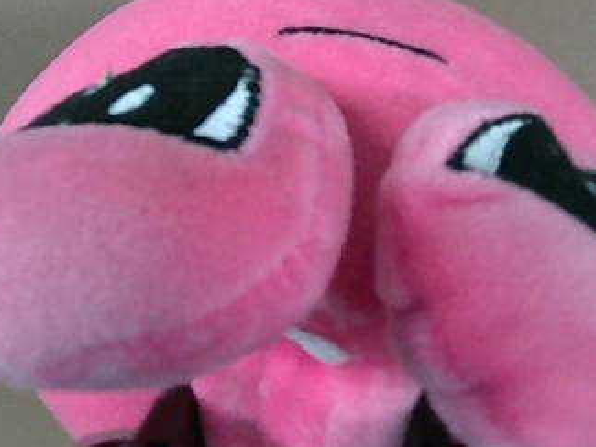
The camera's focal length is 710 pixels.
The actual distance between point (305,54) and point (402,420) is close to 7.6 centimeters.
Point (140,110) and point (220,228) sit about 2.2 centimeters from each other.
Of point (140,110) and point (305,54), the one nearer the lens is point (140,110).
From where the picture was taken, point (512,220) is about 9.4 centimeters away.
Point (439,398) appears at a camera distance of 10.2 centimeters.
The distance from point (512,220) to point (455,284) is 1.2 centimeters.
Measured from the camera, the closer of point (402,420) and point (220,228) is point (220,228).
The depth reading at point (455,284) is 9.5 centimeters.
